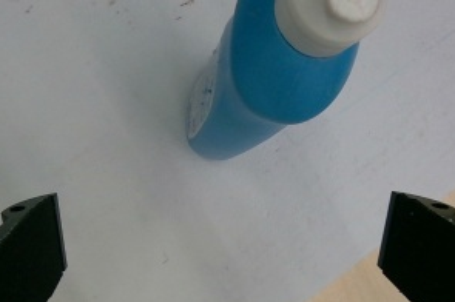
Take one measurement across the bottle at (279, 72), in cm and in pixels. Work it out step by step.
Real size ~ 5.1 cm
Edge pixels: (220, 42), (333, 99)
Size in the image = sqrt((333 - 220)**2 + (99 - 42)**2) = 127 px
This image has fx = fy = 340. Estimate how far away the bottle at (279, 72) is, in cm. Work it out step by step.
Distance = focal length * real size / size in the image = 340 * 5.1 / 127 = 13.7 cm
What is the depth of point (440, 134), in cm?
31.2
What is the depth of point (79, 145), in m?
0.272
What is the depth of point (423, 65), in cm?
31.1
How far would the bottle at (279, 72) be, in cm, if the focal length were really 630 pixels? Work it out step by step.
Distance = focal length * real size / size in the image = 630 * 5.1 / 127 = 25.3 cm
